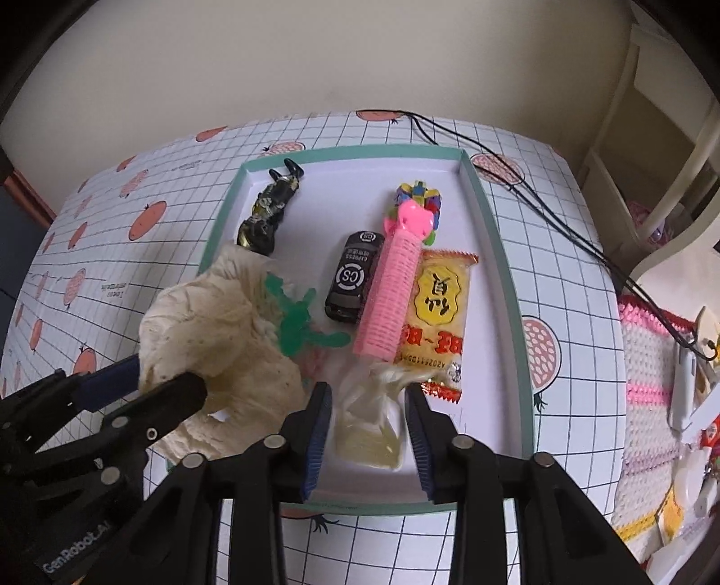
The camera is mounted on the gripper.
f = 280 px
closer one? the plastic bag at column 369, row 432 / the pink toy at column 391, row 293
plastic bag
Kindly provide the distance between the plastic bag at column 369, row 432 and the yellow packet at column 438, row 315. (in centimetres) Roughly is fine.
8
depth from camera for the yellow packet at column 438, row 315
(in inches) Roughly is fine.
6
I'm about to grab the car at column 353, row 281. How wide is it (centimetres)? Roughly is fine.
2
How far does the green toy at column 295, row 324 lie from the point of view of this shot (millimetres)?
163
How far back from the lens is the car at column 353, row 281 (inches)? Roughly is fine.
7
